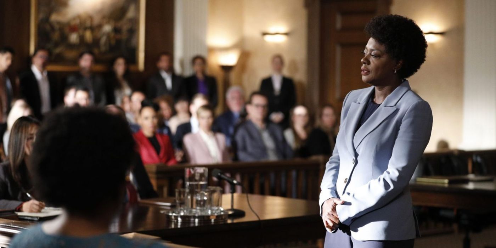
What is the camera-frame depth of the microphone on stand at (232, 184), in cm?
333.2
